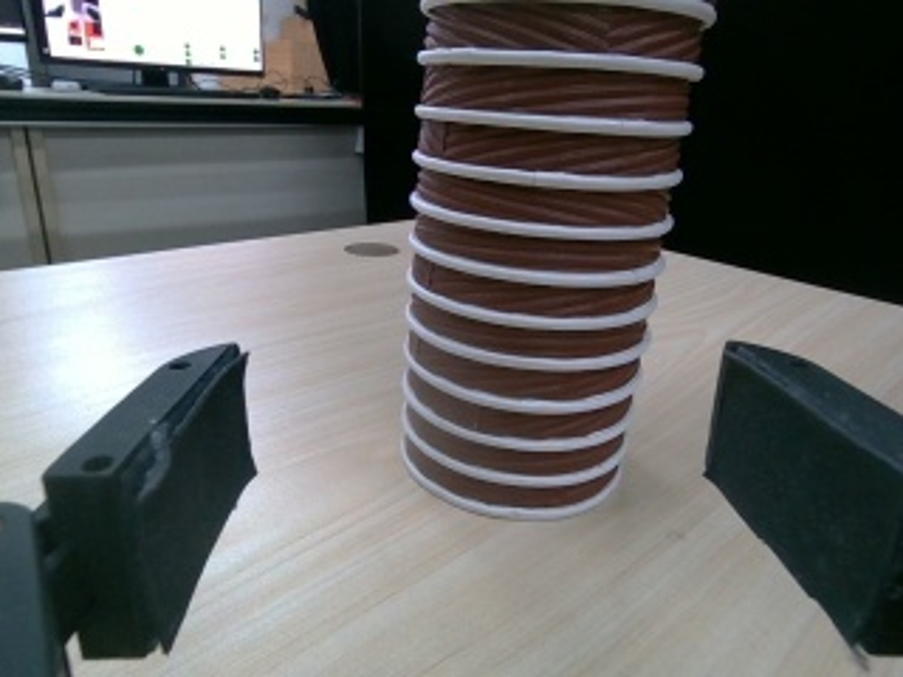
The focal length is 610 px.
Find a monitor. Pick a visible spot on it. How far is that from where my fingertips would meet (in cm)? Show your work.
Where the fingertips would meet: pixel (473, 379), depth ≈ 11.4 cm
Monitor: pixel (167, 35), depth ≈ 173.0 cm
Forward = object depth - fingertip depth = 173.0 - 11.4 = 161.6 cm
Right of the fingertips ≈ -72.9 cm
Down from the fingertips ≈ -87.2 cm
Total distance = √(forward² + right² + down²) = √(161.6² + (-72.9)² + (-87.2)²) = 197.6 cm
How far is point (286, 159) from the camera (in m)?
1.758
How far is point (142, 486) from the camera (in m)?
0.069
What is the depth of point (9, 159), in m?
1.342
